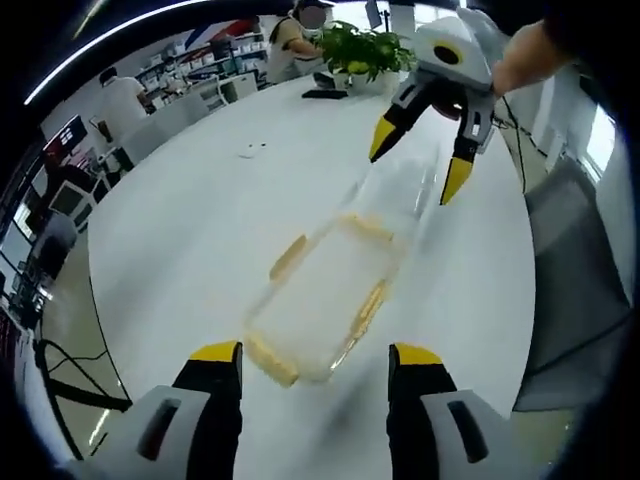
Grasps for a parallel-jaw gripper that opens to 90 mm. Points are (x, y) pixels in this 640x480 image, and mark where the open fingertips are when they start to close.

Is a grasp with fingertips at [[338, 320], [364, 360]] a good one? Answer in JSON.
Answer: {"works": false, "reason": "slips"}

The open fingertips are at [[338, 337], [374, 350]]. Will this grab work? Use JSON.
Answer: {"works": false, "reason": "misses"}

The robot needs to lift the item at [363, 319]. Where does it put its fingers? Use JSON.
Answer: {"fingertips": [[356, 301], [384, 316]]}

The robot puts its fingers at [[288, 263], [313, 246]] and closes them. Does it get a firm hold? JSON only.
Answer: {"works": false, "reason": "finger_hits_object"}

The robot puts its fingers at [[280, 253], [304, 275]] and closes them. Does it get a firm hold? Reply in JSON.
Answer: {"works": true}

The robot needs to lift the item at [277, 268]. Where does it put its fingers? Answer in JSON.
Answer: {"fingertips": [[278, 250], [305, 280]]}

